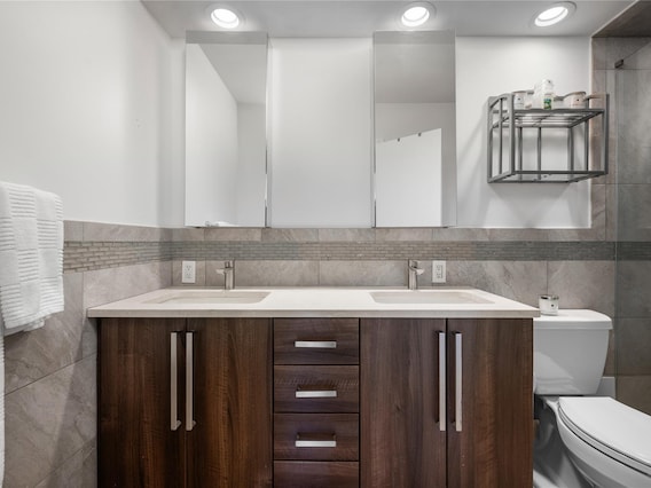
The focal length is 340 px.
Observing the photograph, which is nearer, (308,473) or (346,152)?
(308,473)

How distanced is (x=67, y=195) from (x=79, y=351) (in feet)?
1.69

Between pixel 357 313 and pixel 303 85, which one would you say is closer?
pixel 357 313

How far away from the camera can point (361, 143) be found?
178cm

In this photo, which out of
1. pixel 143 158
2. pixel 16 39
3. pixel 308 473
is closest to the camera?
pixel 16 39

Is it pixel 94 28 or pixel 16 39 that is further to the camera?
pixel 94 28

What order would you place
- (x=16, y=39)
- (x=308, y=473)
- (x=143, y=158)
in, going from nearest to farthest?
(x=16, y=39)
(x=308, y=473)
(x=143, y=158)

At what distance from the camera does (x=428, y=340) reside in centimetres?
118

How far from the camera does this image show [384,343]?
119cm

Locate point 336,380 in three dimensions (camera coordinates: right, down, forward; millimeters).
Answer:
(39, 476, 1193)

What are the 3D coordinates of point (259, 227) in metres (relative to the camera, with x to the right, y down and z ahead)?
(-0.33, -0.08, 1.74)

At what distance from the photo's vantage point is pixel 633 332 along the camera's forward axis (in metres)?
1.68

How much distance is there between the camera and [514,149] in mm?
1530

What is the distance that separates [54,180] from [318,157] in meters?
1.10

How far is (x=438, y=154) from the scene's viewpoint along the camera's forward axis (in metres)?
1.70

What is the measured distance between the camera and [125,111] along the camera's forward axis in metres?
1.44

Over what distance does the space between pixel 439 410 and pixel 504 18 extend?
178cm

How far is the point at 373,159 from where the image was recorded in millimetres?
1766

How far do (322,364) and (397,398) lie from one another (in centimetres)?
28

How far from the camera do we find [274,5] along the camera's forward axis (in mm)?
1558

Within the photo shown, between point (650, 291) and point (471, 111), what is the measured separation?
1.22 meters

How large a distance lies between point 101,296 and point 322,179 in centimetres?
110

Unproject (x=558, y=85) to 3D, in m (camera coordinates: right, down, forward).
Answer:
(1.22, -0.83, 1.78)
